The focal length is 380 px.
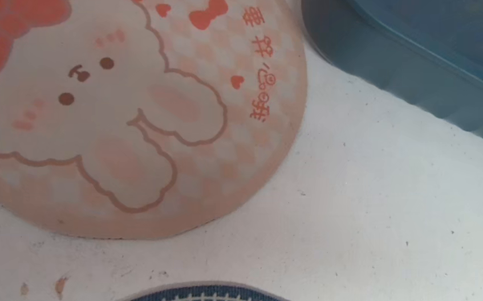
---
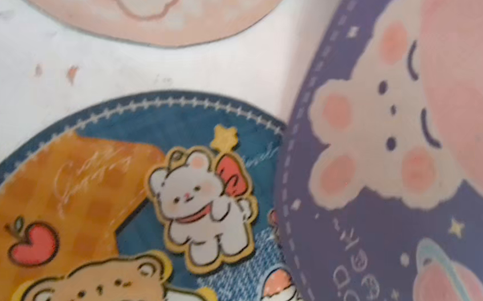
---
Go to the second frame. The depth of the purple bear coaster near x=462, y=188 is 11.3 cm.
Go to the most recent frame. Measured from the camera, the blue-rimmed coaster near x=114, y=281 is 17.8 cm away.
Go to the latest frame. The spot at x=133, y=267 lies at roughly 18.0 cm from the camera.
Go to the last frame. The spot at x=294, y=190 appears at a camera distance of 17.2 cm.
